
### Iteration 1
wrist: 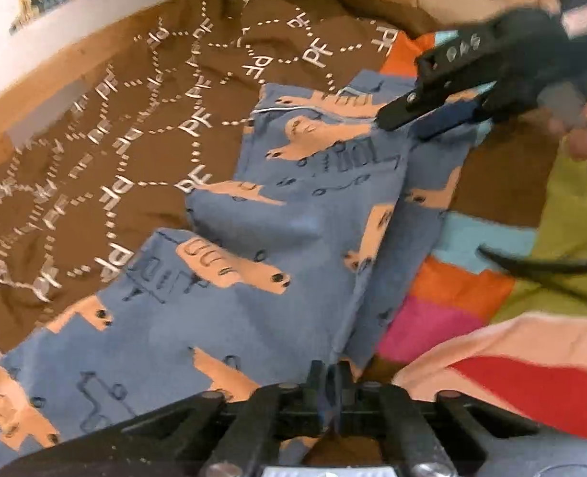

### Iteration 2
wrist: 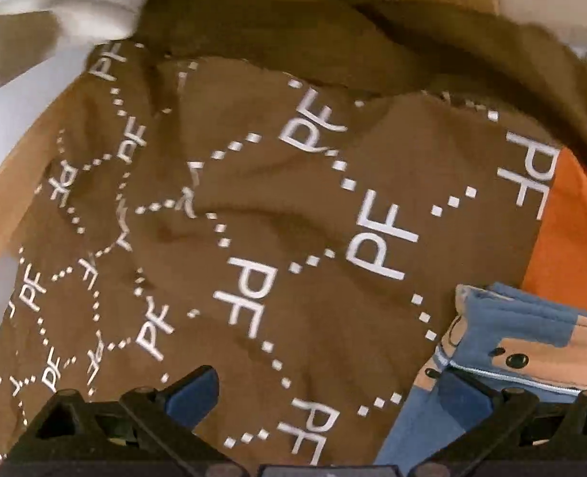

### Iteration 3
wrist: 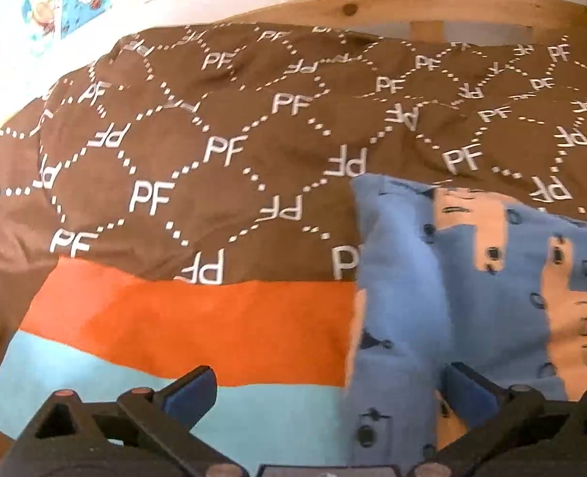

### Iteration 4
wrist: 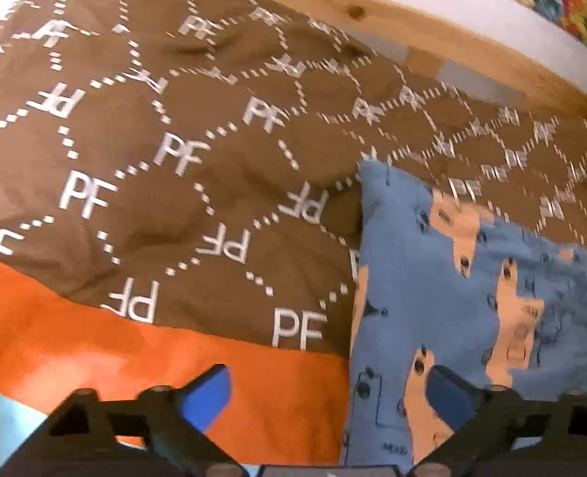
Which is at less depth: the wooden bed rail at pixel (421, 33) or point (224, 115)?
Going with point (224, 115).
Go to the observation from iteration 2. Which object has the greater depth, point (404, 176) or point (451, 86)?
My answer is point (451, 86).
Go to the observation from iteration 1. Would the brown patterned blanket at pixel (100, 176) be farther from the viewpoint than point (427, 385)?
Yes
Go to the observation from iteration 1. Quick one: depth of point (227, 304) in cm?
20 centimetres from the camera.
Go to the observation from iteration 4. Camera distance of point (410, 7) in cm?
Roughly 43 centimetres.
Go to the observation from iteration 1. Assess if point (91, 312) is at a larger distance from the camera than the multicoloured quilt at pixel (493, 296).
Yes
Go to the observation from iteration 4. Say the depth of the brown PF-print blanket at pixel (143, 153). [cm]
Depth: 22 centimetres.
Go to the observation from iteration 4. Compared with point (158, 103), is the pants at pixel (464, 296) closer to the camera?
Yes
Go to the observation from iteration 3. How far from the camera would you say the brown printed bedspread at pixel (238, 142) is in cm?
Looks like 28 centimetres.
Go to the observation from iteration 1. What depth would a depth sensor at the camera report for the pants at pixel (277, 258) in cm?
22 centimetres or so.
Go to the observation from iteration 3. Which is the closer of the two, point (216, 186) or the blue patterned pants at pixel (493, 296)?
The blue patterned pants at pixel (493, 296) is nearer.
